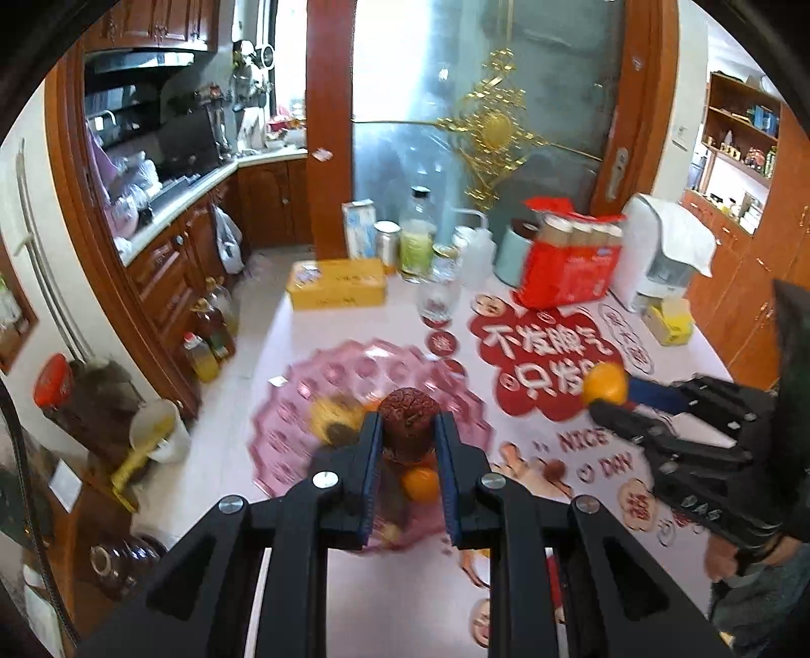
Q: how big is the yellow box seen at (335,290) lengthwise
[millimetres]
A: Around 191 millimetres, longest side.
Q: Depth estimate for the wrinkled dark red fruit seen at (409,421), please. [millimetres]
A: It's roughly 119 millimetres from the lens.
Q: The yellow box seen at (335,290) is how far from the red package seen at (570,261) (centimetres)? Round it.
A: 46 centimetres or so.
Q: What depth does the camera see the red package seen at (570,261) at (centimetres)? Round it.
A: 54 centimetres, roughly.
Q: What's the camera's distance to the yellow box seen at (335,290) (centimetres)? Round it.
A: 56 centimetres from the camera.
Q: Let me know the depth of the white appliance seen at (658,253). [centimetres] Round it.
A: Approximately 51 centimetres.
